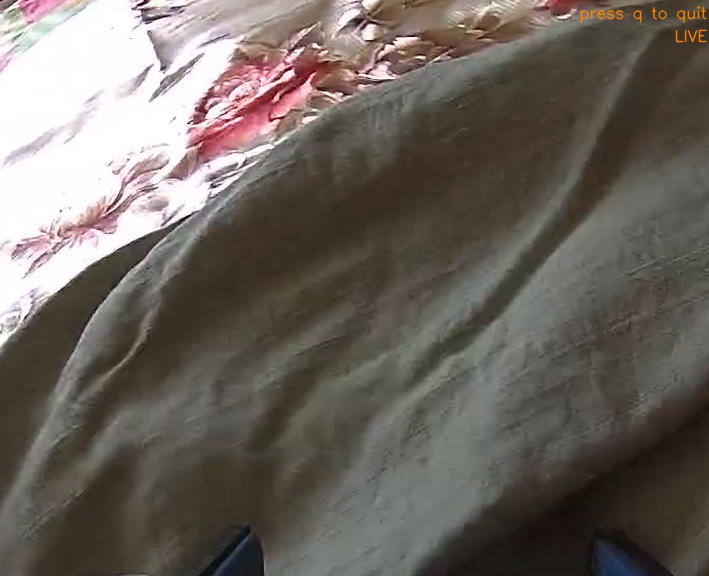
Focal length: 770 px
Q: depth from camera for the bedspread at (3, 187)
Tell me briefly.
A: I'd estimate 49.7 centimetres.
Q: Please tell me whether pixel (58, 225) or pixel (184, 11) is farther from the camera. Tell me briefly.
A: Pixel (184, 11).
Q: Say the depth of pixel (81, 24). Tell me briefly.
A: I'd estimate 74.1 centimetres.
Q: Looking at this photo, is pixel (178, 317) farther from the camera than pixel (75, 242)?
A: No.
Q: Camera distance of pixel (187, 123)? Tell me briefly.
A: It's 42.9 centimetres away.
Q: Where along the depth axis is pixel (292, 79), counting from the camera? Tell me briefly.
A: Estimated at 41.4 centimetres.
